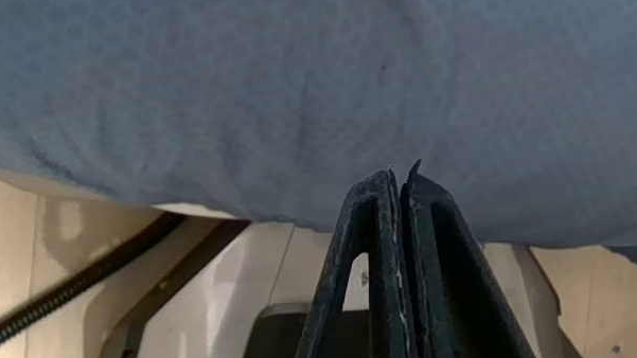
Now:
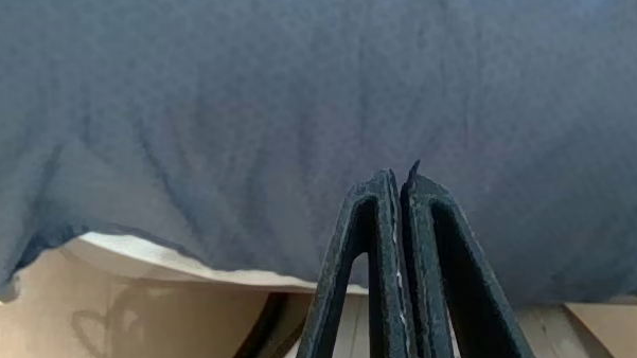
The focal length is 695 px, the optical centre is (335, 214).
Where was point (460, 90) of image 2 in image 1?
[420, 131]
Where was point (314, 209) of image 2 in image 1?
[243, 194]
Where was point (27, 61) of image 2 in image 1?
out of view
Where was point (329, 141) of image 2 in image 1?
[260, 160]
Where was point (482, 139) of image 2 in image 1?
[438, 170]
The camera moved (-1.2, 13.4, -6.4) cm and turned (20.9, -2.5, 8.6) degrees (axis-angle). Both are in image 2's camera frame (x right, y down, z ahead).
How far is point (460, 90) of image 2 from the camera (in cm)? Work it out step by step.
In image 1: (420, 131)
Lens distortion: small
With the camera's turn undone = (420, 131) rotated by (-20.9, 2.5, -8.6) degrees = (459, 373)
Shift in y = 373 - 90 = 283 px
Pixels from centre = 373 - 214 = 159 px
Depth = (focal length * move down - pixels from centre * move ahead) / shift = (695 * 13.4 - 159 * (-6.4)) / 283 = (9313 - (-1017.6)) / 283 = 10330.6 / 283 = 36.5 cm
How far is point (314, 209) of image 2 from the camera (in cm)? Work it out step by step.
In image 1: (243, 194)
Lens distortion: small
With the camera's turn undone = (243, 194) rotated by (-20.9, 2.5, -8.6) degrees = (287, 468)
Shift in y = 468 - 209 = 259 px
Pixels from centre = 468 - 214 = 254 px
Depth = (focal length * move down - pixels from centre * move ahead) / shift = (695 * 13.4 - 254 * (-6.4)) / 259 = (9313 - (-1625.6)) / 259 = 10938.6 / 259 = 42.2 cm
